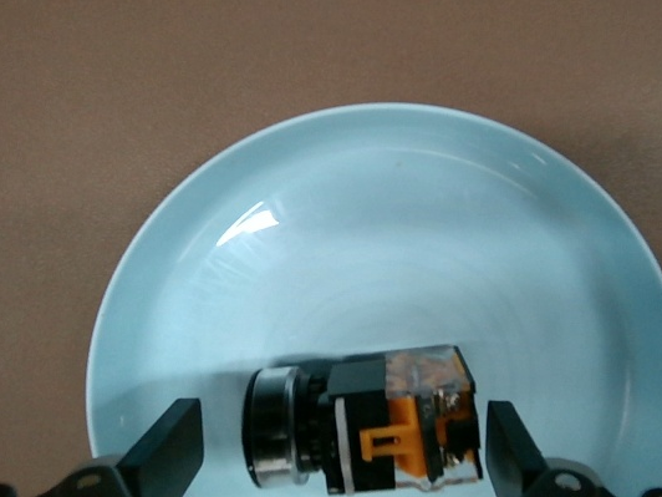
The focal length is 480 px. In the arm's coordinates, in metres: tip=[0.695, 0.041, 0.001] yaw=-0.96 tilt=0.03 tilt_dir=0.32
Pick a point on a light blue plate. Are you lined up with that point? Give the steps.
Light blue plate: pixel (368, 227)
Going straight down, the gripper lands at: (344, 427)
Offset right in the picture ≈ 0.010 m
Offset up in the picture ≈ 0.068 m
Picture right, in the arm's axes = (cos(yaw), sin(yaw)) = (cos(-0.96), sin(-0.96)) = (0.574, -0.819)
Picture up, in the arm's axes = (-sin(yaw), cos(yaw)) = (0.819, 0.574)
Move = offset right × picture right + offset up × picture up = 0.010 × (0.574, -0.819) + 0.068 × (0.819, 0.574) = (0.061, 0.031) m
New position = tip + move = (0.695, 0.041) + (0.061, 0.031) = (0.756, 0.072) m
Distance to move = √(0.061² + 0.031²) = 0.068 m
Lined up (within 0.02 m)? 0.068 ≥ 0.02, so no
